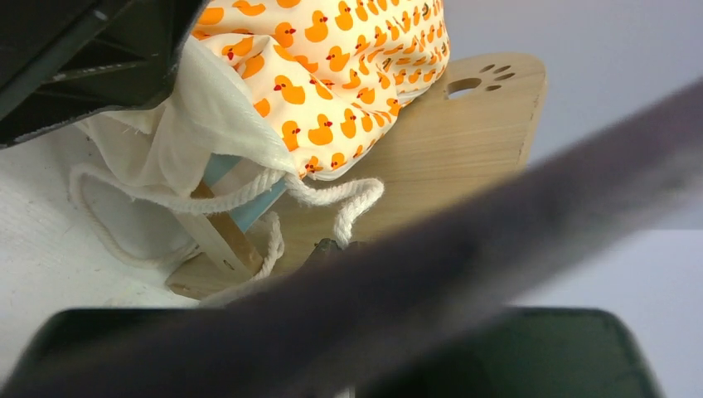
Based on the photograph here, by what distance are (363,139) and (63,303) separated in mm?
240

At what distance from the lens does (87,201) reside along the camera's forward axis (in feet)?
0.870

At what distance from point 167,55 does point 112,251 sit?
22.3cm

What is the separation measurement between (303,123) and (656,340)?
61.5cm

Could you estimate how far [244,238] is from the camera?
0.216m

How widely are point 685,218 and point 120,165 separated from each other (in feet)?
2.476

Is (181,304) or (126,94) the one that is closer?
(126,94)

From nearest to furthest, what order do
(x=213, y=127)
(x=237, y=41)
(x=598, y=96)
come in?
(x=213, y=127) < (x=237, y=41) < (x=598, y=96)

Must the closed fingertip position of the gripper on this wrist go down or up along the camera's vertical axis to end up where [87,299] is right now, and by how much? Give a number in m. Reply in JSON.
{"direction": "down", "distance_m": 0.056}

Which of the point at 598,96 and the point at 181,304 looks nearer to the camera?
the point at 181,304

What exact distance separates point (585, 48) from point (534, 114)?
0.261 meters

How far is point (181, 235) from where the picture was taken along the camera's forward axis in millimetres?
318

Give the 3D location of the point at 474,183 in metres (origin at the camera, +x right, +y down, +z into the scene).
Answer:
(0.082, -0.010, 0.235)

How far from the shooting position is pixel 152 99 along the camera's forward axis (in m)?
0.132

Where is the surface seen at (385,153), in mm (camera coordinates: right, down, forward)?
(33, -41, 331)

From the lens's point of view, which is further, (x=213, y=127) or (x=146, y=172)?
(x=146, y=172)

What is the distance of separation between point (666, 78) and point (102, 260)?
62.0cm

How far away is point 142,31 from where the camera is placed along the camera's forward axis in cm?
9.6

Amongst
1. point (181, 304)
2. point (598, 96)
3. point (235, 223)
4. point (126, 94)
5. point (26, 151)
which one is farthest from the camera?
point (598, 96)

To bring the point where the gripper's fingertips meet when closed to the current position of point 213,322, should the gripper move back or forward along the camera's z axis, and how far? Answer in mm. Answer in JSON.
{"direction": "back", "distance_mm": 114}

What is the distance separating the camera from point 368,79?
25.5cm

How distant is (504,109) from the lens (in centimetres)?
29.5

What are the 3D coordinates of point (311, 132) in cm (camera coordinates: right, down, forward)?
(-1.8, -3.2, 17.2)

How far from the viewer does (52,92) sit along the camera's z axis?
9.4cm

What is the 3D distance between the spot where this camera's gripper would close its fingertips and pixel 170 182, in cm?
8.6

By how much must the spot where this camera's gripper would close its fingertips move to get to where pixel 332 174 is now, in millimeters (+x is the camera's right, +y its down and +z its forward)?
(-6, -31, 43)

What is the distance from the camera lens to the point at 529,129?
0.844ft
